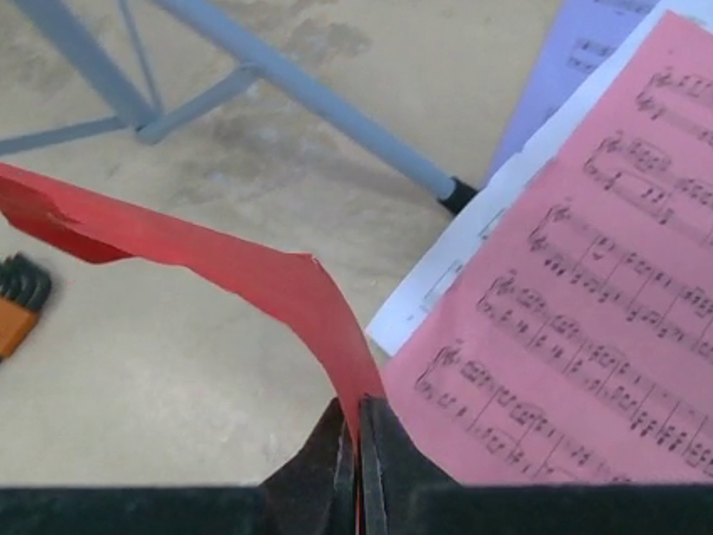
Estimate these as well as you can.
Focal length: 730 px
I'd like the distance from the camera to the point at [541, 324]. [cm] Depth: 37.9 cm.
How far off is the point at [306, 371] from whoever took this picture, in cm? Estimated at 41.1 cm.
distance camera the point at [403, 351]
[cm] 38.6 cm.
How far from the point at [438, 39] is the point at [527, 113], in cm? The distance is about 8.6 cm.
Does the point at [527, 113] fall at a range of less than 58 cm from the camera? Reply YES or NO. YES
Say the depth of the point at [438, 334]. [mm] Around 385 mm.
